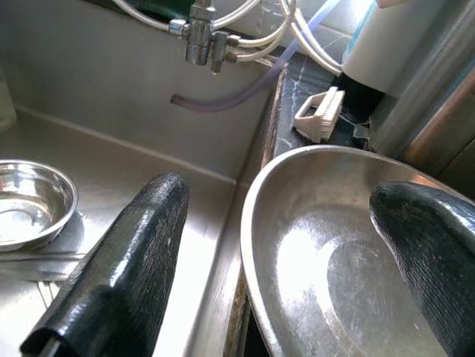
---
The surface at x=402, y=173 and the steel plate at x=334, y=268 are 3.4 in apart.
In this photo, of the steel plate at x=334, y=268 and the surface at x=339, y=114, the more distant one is the surface at x=339, y=114.
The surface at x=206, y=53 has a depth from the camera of 11.8 in.
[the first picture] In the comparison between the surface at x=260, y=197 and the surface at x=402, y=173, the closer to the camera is the surface at x=260, y=197.
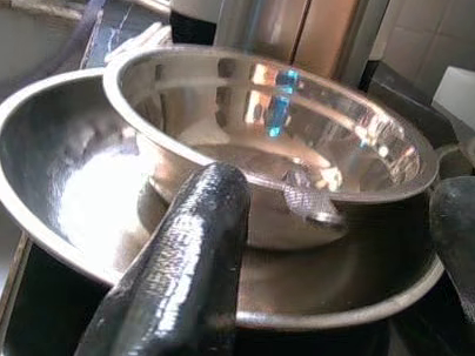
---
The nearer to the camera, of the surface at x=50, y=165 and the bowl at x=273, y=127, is the surface at x=50, y=165.
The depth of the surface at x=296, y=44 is 12.5 in.
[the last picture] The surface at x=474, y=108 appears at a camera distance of 19.6 in.
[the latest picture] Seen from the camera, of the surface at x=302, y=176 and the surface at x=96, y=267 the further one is the surface at x=302, y=176.
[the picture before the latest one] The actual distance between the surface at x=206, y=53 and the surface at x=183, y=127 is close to 8.3 in.
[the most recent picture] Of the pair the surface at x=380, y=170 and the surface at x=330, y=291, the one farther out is the surface at x=380, y=170.
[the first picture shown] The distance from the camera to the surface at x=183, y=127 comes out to 19.6 in.
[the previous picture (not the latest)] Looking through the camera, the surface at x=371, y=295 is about 5.9 in away.
